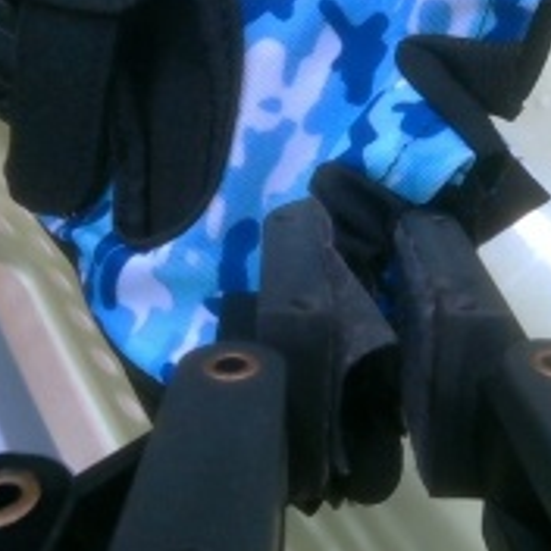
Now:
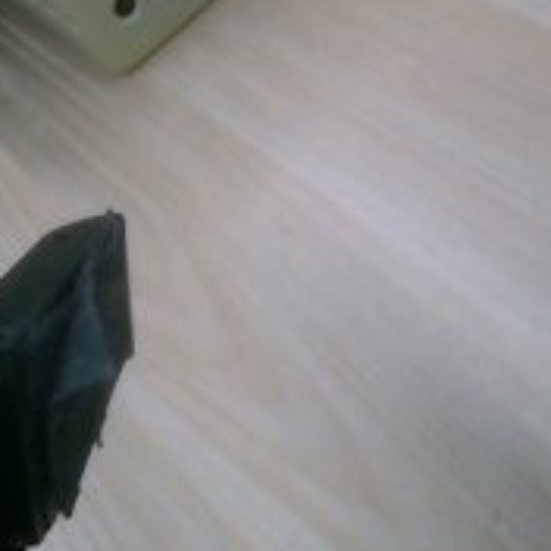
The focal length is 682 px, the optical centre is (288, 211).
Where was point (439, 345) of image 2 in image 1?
out of view
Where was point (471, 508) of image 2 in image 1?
out of view
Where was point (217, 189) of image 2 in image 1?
out of view
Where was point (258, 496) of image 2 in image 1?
out of view
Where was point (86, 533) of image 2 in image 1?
out of view
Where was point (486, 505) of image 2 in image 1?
out of view
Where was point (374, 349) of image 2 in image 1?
out of view
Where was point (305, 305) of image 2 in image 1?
out of view
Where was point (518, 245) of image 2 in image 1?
out of view
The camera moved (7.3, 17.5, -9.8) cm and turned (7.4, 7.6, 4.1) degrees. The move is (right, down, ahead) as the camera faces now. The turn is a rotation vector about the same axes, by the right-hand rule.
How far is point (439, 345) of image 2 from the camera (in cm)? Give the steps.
Same point in image 1: out of view, so can't triangulate
Depth by eye ≈ 15.2 cm
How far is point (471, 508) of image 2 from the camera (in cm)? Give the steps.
Same point in image 1: out of view, so can't triangulate
Depth by eye ≈ 13.3 cm
